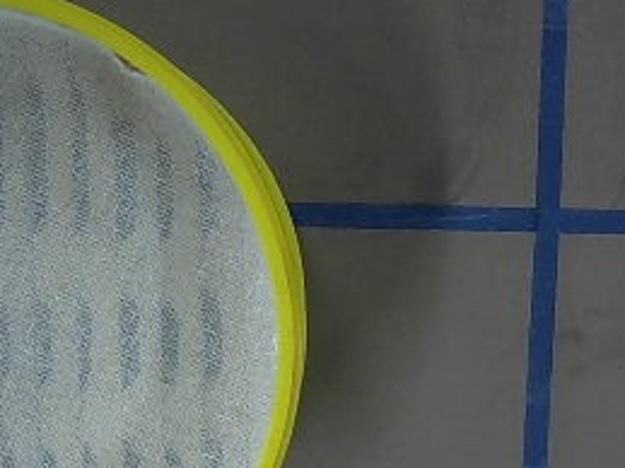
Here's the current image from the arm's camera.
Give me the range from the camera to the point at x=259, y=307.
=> 36.1 centimetres.
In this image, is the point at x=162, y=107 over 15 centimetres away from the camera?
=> Yes.
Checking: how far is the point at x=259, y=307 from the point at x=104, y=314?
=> 5.1 centimetres.
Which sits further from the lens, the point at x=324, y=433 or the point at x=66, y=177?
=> The point at x=324, y=433.
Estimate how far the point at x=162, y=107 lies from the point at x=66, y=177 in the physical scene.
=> 3.9 centimetres.
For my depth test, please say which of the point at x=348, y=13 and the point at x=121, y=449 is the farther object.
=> The point at x=348, y=13.
